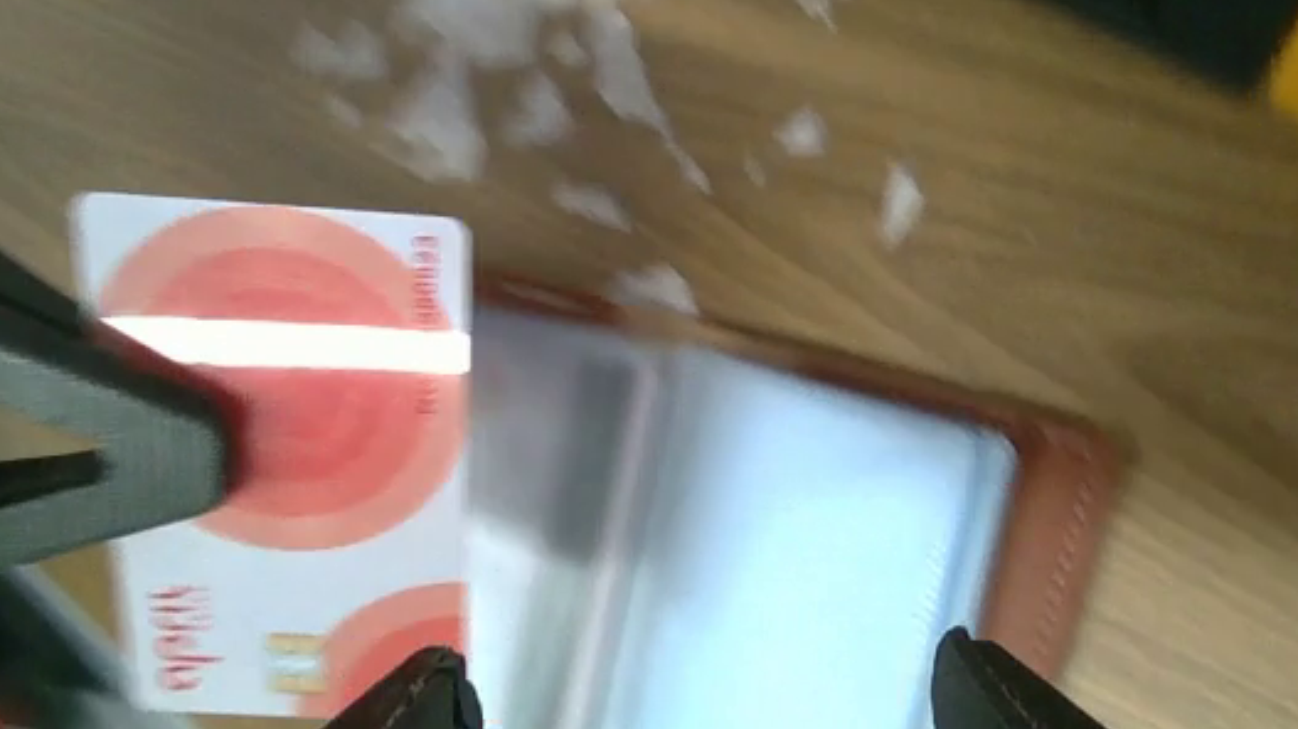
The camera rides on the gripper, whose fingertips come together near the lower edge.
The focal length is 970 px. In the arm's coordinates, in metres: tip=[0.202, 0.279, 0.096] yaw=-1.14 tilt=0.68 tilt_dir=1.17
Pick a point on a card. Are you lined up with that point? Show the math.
Card: pixel (274, 604)
Going straight down, the gripper lands at: (930, 567)
Error right in the picture ≈ -0.085 m
Error up in the picture ≈ -0.001 m
Picture right, in the arm's axes = (cos(yaw), sin(yaw)) = (cos(-1.14), sin(-1.14)) = (0.418, -0.909)
Picture up, in the arm's axes = (-sin(yaw), cos(yaw)) = (0.909, 0.418)
Move = error right · picture right + error up · picture up = -0.085 · (0.418, -0.909) + (-0.001) · (0.909, 0.418) = (-0.036, 0.077) m
Target = tip + move = (0.202, 0.279) + (-0.036, 0.077) = (0.166, 0.356) m
Length of the move = √((-0.036)² + 0.077²) = 0.085 m
Lined up (within 0.02 m)? 0.085 ≥ 0.02, so no
